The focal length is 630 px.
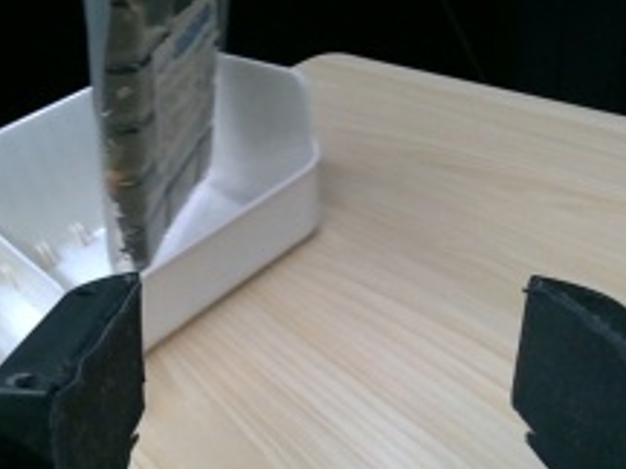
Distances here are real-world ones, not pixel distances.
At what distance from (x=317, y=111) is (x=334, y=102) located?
0.060ft

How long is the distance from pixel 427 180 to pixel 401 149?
49 mm

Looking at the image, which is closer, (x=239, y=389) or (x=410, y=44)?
(x=239, y=389)

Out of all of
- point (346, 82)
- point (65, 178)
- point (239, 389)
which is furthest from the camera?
point (346, 82)

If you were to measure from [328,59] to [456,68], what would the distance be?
0.89 metres

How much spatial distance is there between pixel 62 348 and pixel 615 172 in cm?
37.9

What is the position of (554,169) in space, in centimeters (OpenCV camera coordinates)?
(14.7, -3.9, 39.9)

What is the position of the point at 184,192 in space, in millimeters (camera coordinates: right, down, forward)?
(-73, -23, 351)

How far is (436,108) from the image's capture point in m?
0.49

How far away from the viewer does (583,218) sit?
0.35 metres

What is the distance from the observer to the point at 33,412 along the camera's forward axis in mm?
63

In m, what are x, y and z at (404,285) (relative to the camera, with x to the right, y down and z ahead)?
(0.047, 0.027, 0.334)

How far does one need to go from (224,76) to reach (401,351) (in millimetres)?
213

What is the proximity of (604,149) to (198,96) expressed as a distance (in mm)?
252

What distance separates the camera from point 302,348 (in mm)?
307

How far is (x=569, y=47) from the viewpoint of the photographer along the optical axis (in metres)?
1.28

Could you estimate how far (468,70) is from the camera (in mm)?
1435

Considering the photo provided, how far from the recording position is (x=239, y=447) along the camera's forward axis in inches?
10.43

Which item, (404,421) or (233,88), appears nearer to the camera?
(404,421)

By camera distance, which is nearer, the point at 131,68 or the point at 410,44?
the point at 131,68

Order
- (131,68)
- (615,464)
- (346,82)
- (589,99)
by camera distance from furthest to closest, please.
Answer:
(589,99)
(346,82)
(131,68)
(615,464)

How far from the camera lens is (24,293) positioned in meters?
0.35

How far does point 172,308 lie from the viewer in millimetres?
313
